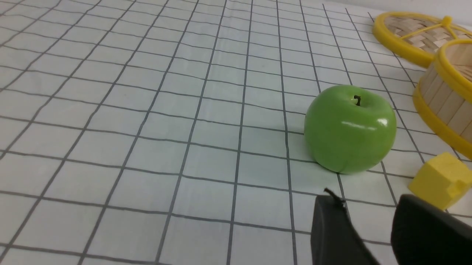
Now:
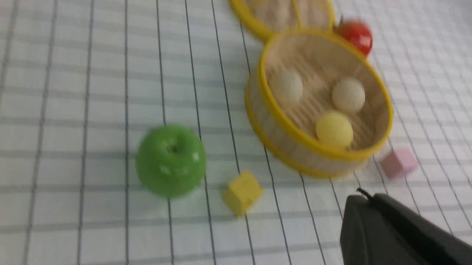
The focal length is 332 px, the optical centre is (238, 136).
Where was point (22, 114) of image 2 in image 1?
[185, 88]
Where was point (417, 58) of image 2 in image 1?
out of view
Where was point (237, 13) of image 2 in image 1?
[388, 44]
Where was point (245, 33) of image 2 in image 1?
[400, 59]
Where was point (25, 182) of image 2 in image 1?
[182, 137]
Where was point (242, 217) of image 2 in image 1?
hidden
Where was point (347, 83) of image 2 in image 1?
out of view
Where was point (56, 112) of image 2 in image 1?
[216, 91]
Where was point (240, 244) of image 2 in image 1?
hidden
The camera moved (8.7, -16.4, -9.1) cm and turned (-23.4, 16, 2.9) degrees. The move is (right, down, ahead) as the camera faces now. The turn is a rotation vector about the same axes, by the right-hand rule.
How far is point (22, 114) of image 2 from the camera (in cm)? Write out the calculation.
Match in image 1: (185, 88)
Lens distortion: small
With the camera's turn undone = (185, 88) rotated by (23.4, -16, -2.9) degrees = (55, -77)
Parallax in y = -77 − 114 = -191 px
Pixels from centre = -77 − 136 = -213 px
Depth = (focal length × move down − pixels from centre × move ahead) ÷ parallax = (332 × (-16.4) − (-213) × (-9.1)) ÷ (-191) = (-5444.8 − 1938.3) ÷ (-191) = -7383.1 ÷ (-191) = 38.7 cm
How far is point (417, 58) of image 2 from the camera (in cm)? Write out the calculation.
Match in image 1: out of view, so can't triangulate
Estimated depth ≈ 70.7 cm
